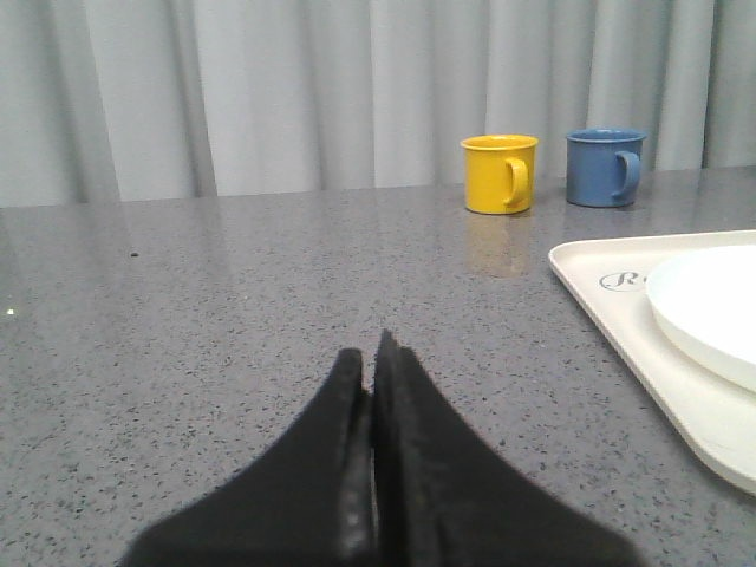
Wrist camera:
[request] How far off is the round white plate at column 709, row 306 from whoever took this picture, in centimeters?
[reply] ~35.2 cm
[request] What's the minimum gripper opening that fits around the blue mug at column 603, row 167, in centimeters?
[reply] ~7.1 cm
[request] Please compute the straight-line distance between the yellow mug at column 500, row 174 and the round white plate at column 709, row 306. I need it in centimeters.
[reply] ~25.4 cm
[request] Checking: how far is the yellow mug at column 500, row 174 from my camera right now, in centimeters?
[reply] ~56.5 cm
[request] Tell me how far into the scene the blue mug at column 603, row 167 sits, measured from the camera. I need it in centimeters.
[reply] ~56.3 cm
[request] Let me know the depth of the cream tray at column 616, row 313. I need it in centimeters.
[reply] ~35.5 cm
